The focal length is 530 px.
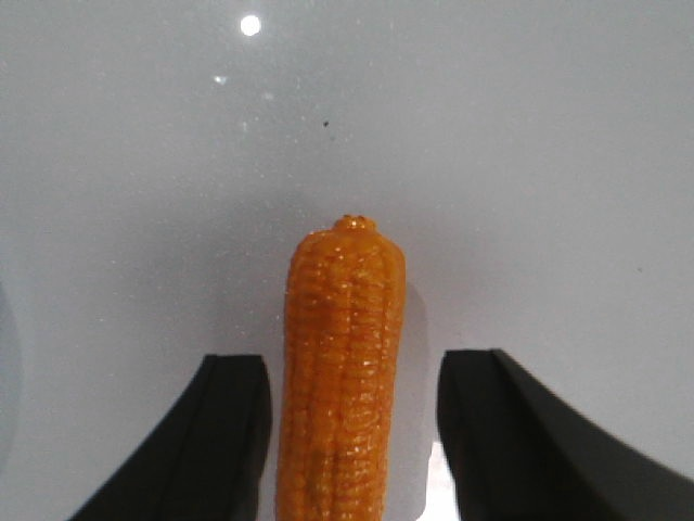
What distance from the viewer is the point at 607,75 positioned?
236 mm

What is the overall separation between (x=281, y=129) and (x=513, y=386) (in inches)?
6.86

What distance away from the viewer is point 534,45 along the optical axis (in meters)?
0.240

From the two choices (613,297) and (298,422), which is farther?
(613,297)

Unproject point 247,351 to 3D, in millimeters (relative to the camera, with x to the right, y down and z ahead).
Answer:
(-41, 44, 230)

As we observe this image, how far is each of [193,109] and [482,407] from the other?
198 mm

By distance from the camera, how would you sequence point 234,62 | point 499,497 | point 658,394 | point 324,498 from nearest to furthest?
point 499,497 → point 324,498 → point 658,394 → point 234,62

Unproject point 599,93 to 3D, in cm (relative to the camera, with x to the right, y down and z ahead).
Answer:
(11.2, -6.7, 23.5)

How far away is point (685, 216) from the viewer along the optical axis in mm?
227

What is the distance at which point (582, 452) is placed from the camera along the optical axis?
7.8cm

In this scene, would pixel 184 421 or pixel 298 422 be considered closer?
pixel 184 421

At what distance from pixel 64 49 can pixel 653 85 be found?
10.50 inches

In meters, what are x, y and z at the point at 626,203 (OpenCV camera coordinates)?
(0.120, -0.019, 0.229)

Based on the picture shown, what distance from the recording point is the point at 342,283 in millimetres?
186

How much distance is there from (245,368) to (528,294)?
0.156 m

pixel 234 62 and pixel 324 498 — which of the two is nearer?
pixel 324 498

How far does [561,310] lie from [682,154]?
0.280ft

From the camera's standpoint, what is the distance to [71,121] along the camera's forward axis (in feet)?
0.811

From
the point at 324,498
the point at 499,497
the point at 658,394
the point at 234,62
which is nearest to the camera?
the point at 499,497

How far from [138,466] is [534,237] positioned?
19.1 centimetres

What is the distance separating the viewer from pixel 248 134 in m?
0.242

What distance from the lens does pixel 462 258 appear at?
23.0cm

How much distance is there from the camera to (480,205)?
232 millimetres
